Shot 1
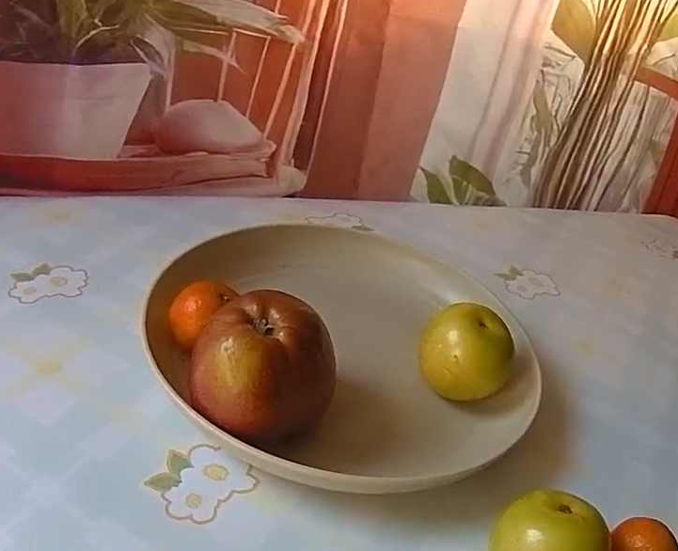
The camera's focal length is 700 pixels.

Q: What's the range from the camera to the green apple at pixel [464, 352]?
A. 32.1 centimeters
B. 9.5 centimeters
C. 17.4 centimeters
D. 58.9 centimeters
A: A
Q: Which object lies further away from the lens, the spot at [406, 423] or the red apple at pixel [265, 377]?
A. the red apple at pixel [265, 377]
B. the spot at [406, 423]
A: B
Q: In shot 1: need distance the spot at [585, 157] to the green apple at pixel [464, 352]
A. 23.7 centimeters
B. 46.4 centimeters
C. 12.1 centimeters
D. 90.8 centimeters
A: B
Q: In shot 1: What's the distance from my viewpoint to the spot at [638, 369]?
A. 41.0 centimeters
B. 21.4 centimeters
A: A
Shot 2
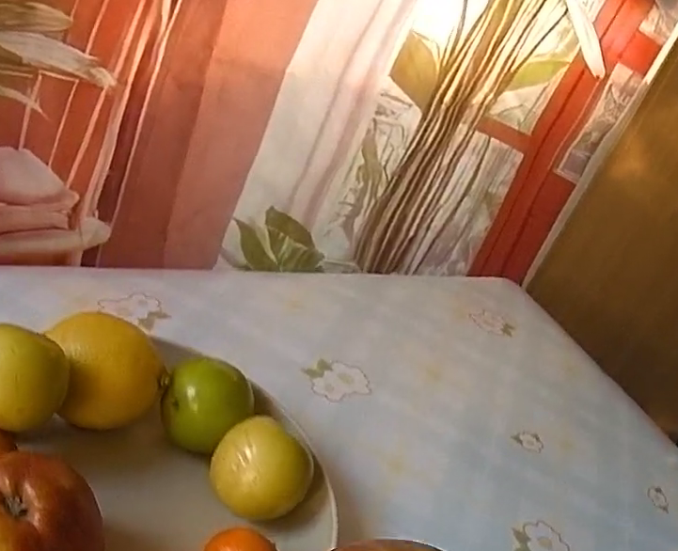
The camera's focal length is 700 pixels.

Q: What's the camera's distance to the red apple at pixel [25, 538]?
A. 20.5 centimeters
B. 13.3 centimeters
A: A
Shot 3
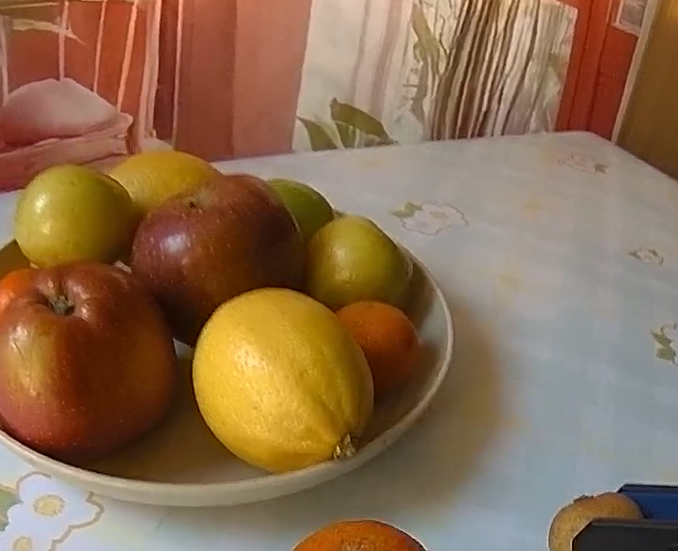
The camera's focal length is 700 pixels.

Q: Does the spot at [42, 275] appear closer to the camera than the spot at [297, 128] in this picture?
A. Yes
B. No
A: A
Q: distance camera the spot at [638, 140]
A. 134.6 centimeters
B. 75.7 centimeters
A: B
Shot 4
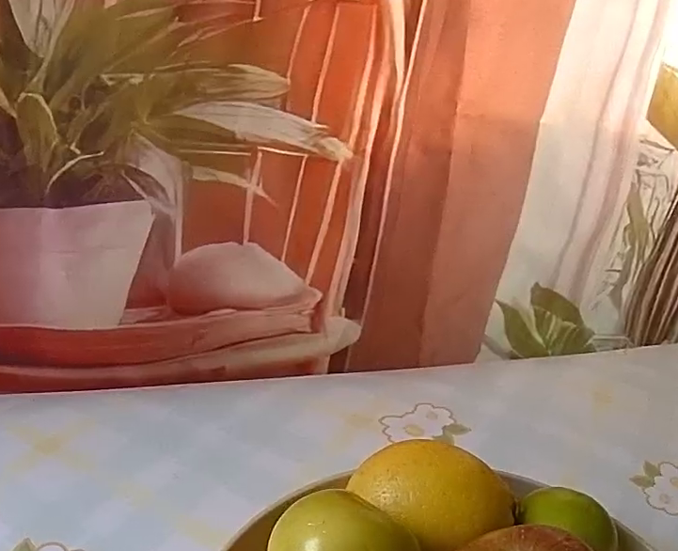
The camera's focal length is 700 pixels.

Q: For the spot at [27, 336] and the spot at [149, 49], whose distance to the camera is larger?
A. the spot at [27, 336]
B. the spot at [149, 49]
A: A
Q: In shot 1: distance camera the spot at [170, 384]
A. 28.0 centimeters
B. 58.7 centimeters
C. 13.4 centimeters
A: A
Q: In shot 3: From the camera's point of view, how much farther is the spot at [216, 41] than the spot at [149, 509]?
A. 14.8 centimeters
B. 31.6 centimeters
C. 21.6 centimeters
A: B
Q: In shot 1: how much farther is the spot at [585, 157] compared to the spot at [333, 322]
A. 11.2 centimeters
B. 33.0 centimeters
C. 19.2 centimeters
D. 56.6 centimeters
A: B
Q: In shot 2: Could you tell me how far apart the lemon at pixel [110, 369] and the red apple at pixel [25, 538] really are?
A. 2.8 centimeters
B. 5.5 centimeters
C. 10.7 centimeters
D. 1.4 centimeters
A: C
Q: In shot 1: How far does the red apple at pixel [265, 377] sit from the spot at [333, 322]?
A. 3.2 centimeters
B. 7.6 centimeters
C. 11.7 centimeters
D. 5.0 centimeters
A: C
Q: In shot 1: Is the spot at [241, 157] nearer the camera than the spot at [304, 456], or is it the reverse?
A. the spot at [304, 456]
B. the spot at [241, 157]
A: A
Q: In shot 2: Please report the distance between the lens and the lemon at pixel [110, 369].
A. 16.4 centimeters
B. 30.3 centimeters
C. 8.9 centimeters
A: B
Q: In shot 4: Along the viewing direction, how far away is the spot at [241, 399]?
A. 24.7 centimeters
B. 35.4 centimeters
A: B
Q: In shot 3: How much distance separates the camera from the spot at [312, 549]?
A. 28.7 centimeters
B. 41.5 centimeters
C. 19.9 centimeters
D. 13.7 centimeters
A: D
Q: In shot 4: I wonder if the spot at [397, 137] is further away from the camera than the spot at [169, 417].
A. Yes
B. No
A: A
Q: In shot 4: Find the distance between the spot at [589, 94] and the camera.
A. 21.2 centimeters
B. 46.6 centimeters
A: B
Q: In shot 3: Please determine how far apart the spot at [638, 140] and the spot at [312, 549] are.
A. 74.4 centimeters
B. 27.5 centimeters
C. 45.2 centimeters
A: A
